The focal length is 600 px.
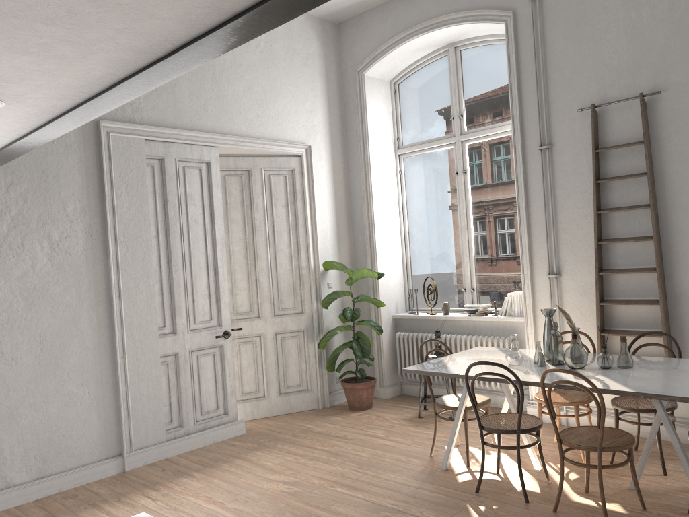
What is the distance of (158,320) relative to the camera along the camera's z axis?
532 centimetres

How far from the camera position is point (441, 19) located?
19.8ft

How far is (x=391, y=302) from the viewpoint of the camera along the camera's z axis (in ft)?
23.0

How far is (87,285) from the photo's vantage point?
4.85 m

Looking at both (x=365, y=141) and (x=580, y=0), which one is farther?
(x=365, y=141)

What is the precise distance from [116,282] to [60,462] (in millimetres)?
1469

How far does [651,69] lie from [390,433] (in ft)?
12.4

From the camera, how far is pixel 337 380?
6.82 m

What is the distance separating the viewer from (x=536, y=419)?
4.11m

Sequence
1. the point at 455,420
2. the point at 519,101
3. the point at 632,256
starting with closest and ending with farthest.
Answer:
1. the point at 455,420
2. the point at 632,256
3. the point at 519,101

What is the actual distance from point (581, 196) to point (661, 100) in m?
0.95

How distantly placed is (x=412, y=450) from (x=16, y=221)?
361 centimetres

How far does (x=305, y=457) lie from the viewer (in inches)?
197

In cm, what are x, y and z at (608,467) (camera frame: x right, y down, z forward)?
(153, 118, 345)

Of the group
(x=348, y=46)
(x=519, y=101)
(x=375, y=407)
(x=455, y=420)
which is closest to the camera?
(x=455, y=420)

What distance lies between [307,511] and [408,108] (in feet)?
15.7

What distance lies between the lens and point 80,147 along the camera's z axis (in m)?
4.85

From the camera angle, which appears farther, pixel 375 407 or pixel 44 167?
pixel 375 407

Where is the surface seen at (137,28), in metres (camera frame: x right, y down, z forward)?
(-0.70, -0.79, 2.00)

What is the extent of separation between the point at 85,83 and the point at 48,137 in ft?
3.40

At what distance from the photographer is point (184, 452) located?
537cm

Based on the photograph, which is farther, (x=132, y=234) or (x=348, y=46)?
(x=348, y=46)

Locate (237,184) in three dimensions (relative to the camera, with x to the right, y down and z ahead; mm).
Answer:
(-1140, -838, 6340)
